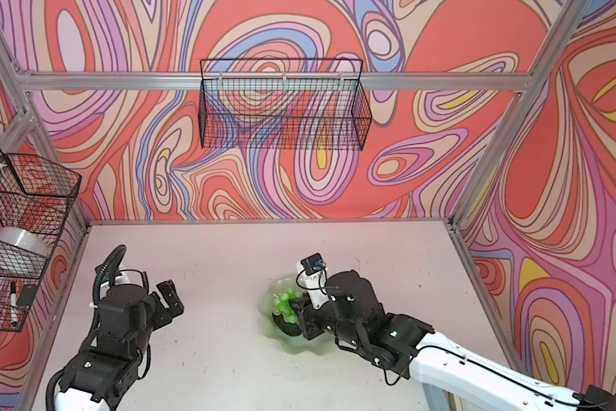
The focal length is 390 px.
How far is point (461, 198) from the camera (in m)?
1.245
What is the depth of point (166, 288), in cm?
69.7
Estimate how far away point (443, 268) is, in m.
1.134
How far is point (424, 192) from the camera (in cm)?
121.8
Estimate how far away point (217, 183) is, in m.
1.168
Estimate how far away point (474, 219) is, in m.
1.204
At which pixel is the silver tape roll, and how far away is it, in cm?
(31, 246), 74.7 cm
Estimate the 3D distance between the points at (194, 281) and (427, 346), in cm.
71.4
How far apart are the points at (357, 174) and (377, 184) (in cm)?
8.5
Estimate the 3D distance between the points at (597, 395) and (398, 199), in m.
0.875
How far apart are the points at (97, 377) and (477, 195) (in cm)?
115.9
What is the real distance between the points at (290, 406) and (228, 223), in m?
0.622
